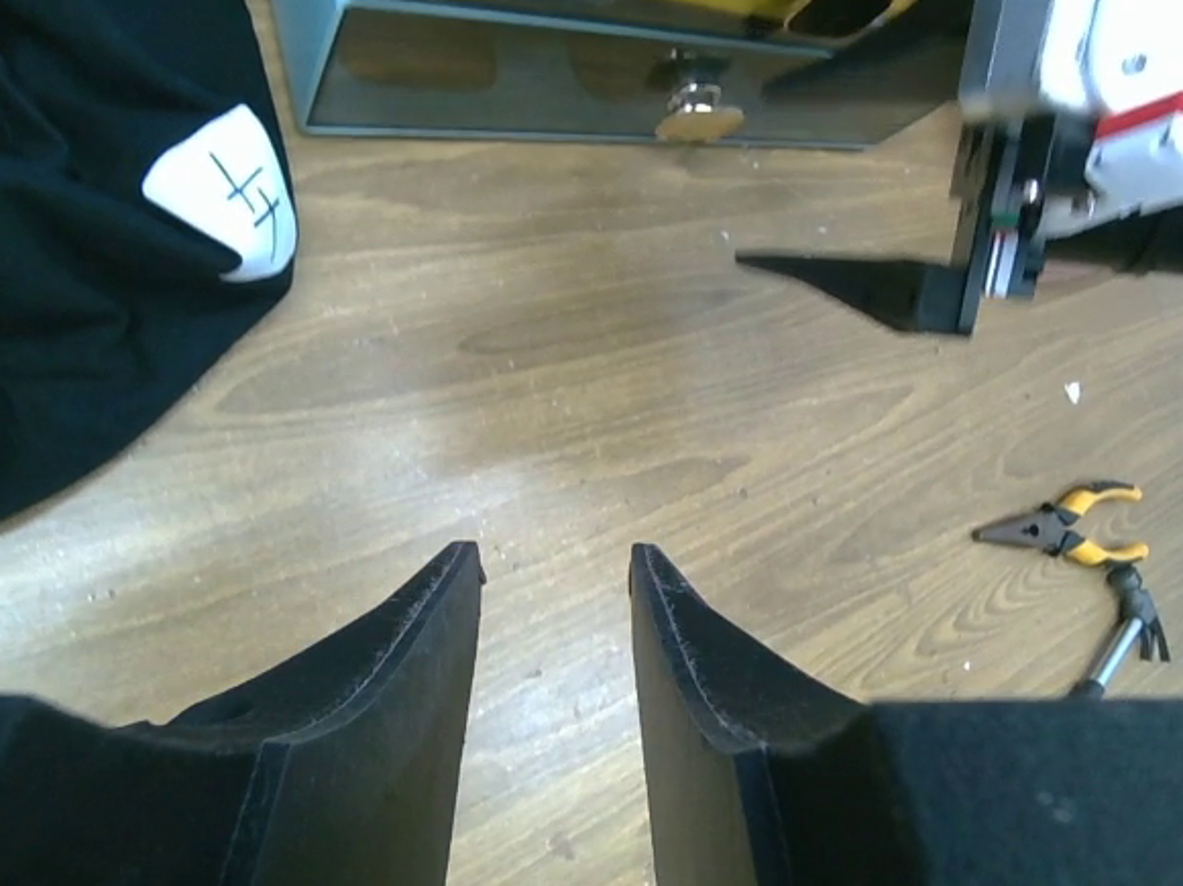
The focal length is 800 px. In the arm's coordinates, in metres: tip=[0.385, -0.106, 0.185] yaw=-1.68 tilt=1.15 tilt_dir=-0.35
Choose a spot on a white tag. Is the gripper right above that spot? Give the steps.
White tag: at (220, 180)
Where the gripper would land: (355, 597)
Error right in the picture ~ -0.060 m
Error up in the picture ~ 0.117 m
Picture right, in the arm's axes = (cos(yaw), sin(yaw)) = (cos(-1.68), sin(-1.68)) = (-0.109, -0.994)
Picture up, in the arm's axes = (-sin(yaw), cos(yaw)) = (0.994, -0.109)
Move = error right * picture right + error up * picture up = -0.060 * (-0.109, -0.994) + 0.117 * (0.994, -0.109) = (0.123, 0.047) m
Goal = tip + move = (0.385, -0.106) + (0.123, 0.047) = (0.508, -0.059) m
Length of the move = sqrt(0.123**2 + 0.047**2) = 0.132 m
Lined up (within 0.02 m)? 0.132 >= 0.02, so no
